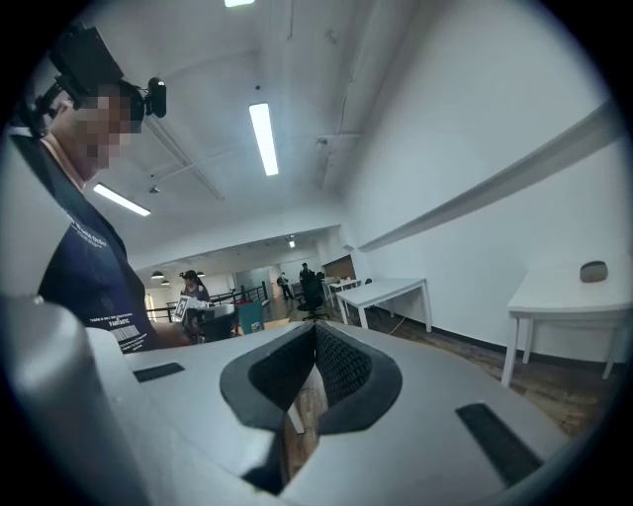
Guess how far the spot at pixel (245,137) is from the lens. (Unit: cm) 202.8 centimetres
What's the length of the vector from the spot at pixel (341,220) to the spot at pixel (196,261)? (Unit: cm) 645.3 centimetres
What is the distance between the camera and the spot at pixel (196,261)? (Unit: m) 5.710 metres
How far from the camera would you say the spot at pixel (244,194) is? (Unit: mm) 3625 millimetres
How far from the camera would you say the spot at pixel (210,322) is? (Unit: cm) 27.9 centimetres
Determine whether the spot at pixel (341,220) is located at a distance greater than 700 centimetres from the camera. nope
